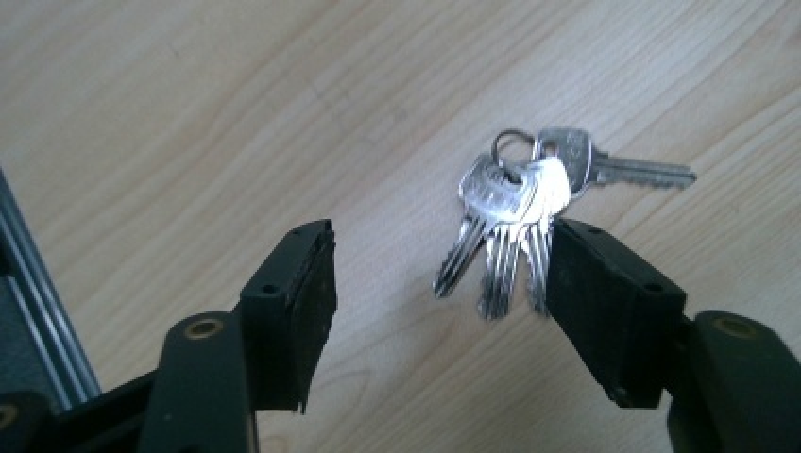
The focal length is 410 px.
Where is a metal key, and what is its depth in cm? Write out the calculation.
Position in the image: (495, 197)
Edge pixels: (442, 297), (506, 169)
Size in the image = sqrt((506 - 442)^2 + (297 - 169)^2) = 143 px
Actual size: about 5.0 cm
Depth = focal length * actual size / size in the image = 410 * 5.0 / 143 = 14.3 cm
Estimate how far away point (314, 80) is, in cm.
16.7
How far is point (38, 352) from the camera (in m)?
0.173
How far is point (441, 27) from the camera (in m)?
0.158
